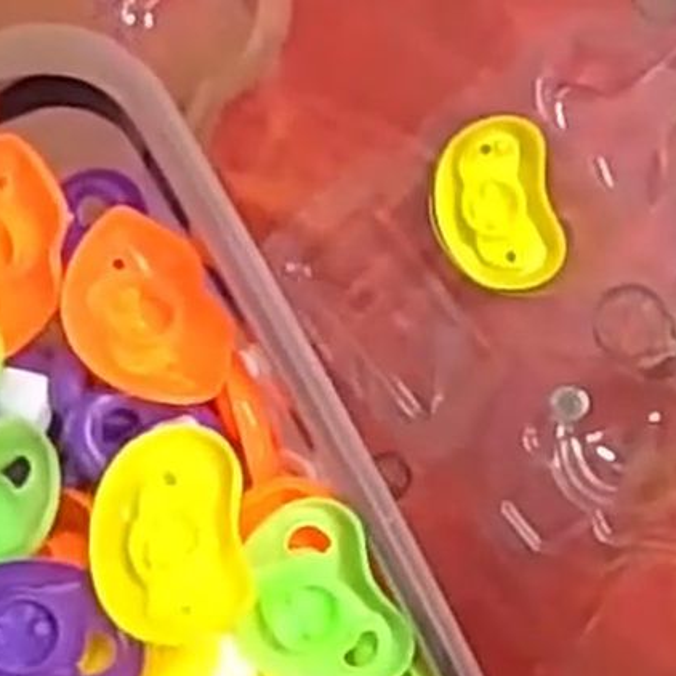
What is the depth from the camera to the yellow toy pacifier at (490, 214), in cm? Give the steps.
Edge pixels: (499, 115), (499, 292)
Physical size parallel to the image plane: about 5.0 cm
Size in pixels = 292 - 115 = 177 px
Focal length: about 1280 px
Depth = focal length * physical size / size in pixels = 1280 * 5.0 / 177 = 36.2 cm
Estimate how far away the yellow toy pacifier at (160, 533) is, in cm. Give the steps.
Edge pixels: (172, 421), (172, 645)
Physical size parallel to the image plane: about 4.6 cm
Size in pixels = 645 - 421 = 224 px
Depth = focal length * physical size / size in pixels = 1280 * 4.6 / 224 = 26.3 cm
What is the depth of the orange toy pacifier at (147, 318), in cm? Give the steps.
Edge pixels: (147, 216), (148, 401)
Physical size parallel to the image plane: about 3.9 cm
Size in pixels = sqrt((148 - 147)^2 + (401 - 216)^2) = 185 px
Depth = focal length * physical size / size in pixels = 1280 * 3.9 / 185 = 27.0 cm
